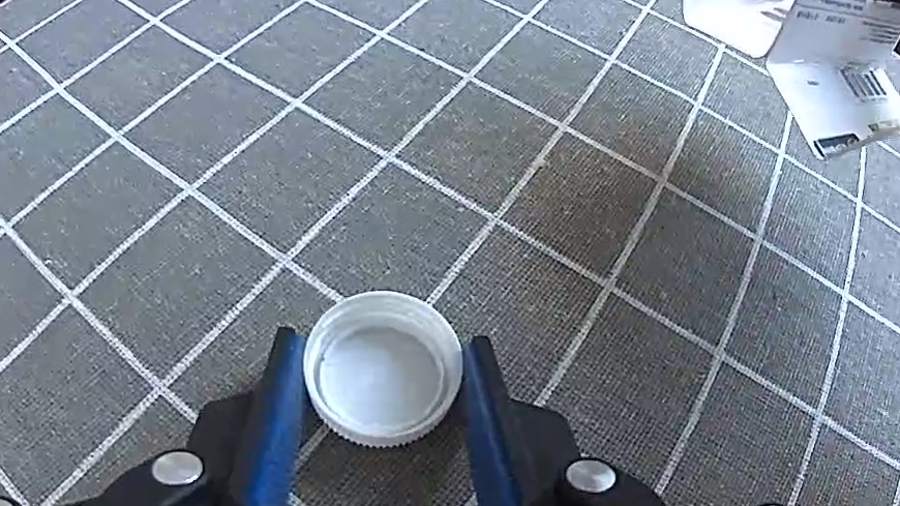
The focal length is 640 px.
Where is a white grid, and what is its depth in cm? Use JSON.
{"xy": [201, 149], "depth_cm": 16.4}
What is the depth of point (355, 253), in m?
0.146
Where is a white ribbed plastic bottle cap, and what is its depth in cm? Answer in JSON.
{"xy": [384, 368], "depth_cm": 12.1}
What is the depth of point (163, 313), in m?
0.134
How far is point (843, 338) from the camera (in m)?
0.133
